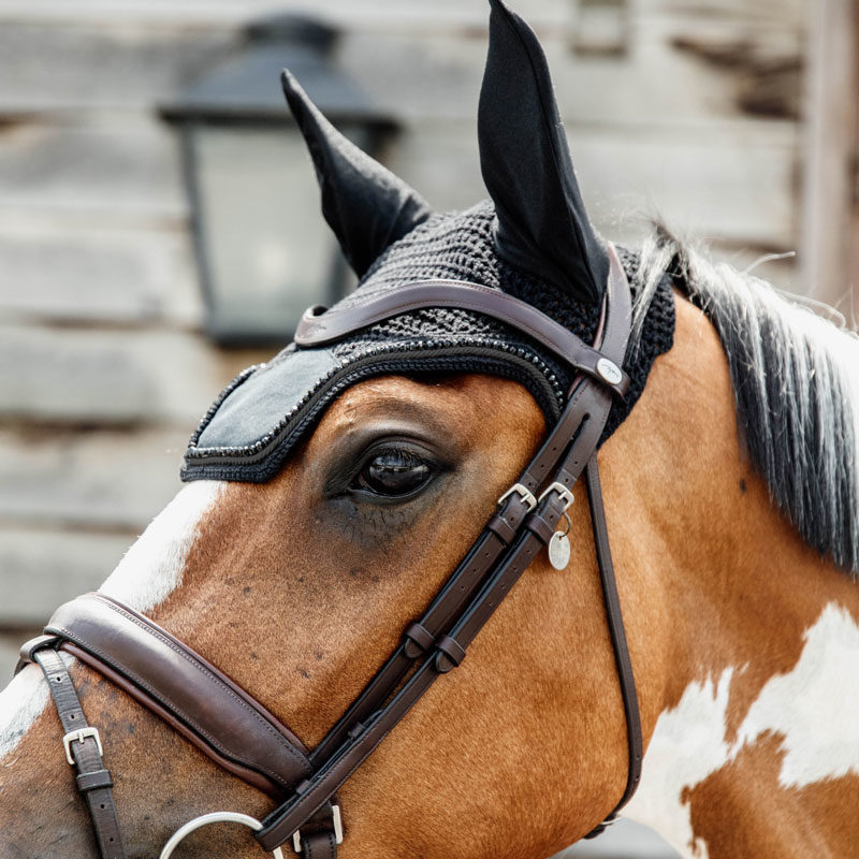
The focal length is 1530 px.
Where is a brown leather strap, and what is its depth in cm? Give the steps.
Position in the image: (617, 643)
Edge pixels: (595, 456), (630, 798)
Size in the image = √((630 - 595)² + (798 - 456)²) = 344 px
Physical size ≈ 23.8 cm
Distance = focal length · physical size / size in the image = 1530 · 23.8 / 344 = 105.9 cm
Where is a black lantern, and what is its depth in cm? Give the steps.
Position in the image: (264, 180)
Edge pixels: (251, 341), (280, 16)
Size in the image = √((280 - 251)² + (341 - 16)²) = 326 px
Physical size ≈ 43.6 cm
Distance = focal length · physical size / size in the image = 1530 · 43.6 / 326 = 204.6 cm
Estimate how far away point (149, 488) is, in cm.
224.5
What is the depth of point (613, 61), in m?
2.19
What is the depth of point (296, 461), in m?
1.04
